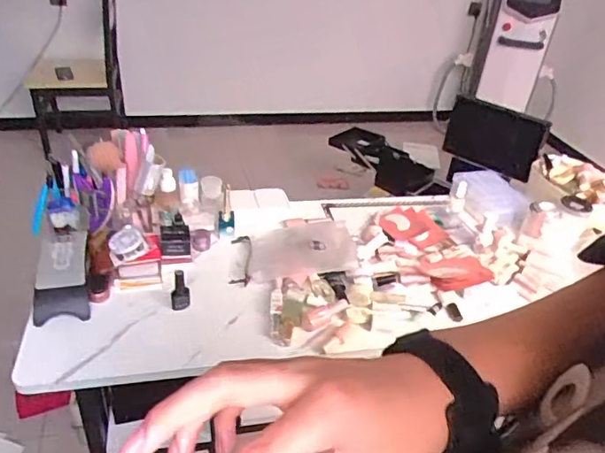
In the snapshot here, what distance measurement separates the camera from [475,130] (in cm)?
193.7

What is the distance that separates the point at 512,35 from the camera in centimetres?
252.0

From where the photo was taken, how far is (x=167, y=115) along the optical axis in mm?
2801

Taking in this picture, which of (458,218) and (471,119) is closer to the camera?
(458,218)

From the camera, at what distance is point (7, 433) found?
4.459ft

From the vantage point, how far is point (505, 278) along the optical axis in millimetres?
947

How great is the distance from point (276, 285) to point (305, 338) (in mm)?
111

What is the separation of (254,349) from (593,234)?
0.757m

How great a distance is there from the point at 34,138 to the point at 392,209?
6.406 feet

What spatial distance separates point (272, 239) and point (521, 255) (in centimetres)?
48.1

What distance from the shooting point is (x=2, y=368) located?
7.148 ft

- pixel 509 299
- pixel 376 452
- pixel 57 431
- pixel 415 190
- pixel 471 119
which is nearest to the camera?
pixel 376 452

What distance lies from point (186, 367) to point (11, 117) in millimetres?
2057

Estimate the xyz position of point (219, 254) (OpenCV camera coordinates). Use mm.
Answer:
(-153, 51, 956)

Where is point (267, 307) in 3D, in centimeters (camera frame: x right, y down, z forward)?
(-5.9, 13.5, 87.1)

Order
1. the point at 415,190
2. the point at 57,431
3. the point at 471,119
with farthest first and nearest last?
the point at 415,190, the point at 471,119, the point at 57,431

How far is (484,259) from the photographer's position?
1.002 m

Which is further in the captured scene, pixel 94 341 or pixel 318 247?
pixel 318 247

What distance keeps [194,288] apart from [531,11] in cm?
239.5

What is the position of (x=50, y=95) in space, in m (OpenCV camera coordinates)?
(-1.097, -0.567, 2.266)

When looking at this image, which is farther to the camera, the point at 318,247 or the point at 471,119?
the point at 471,119

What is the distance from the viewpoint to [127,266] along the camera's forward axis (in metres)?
0.867

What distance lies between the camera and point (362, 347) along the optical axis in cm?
80.4
